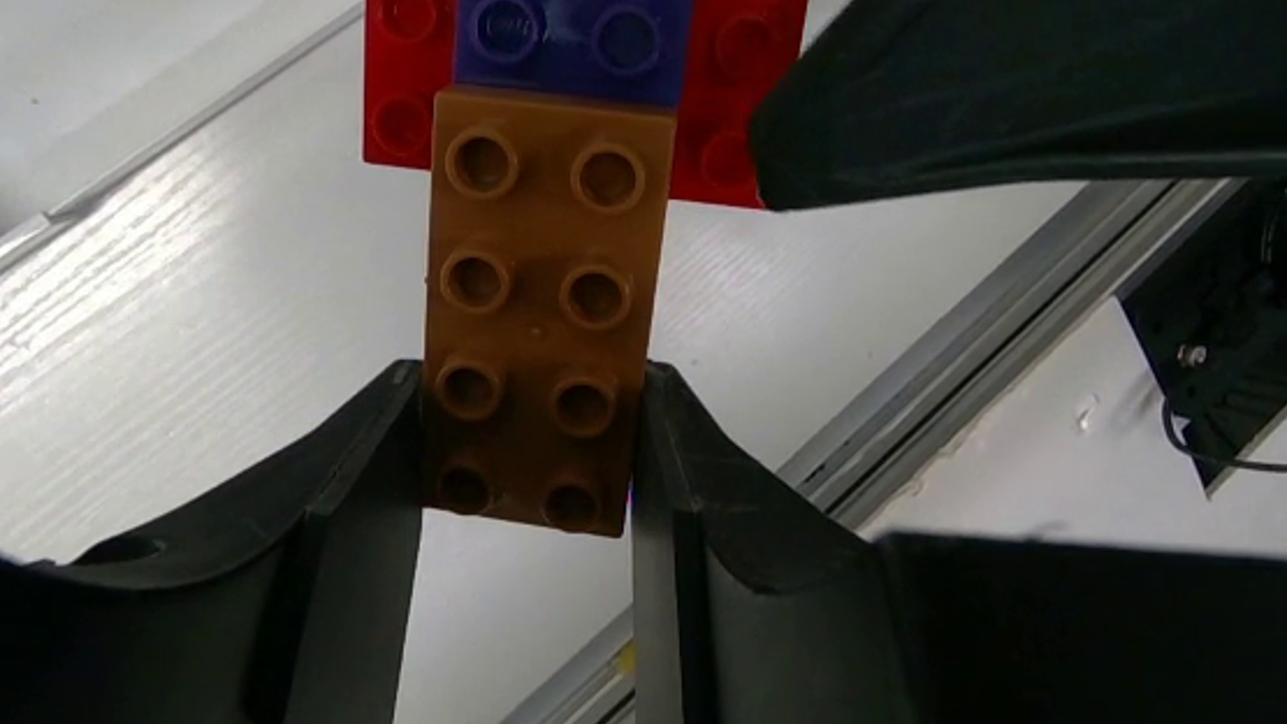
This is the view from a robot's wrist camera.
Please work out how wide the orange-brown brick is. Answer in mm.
30 millimetres
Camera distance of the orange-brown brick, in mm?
119 millimetres
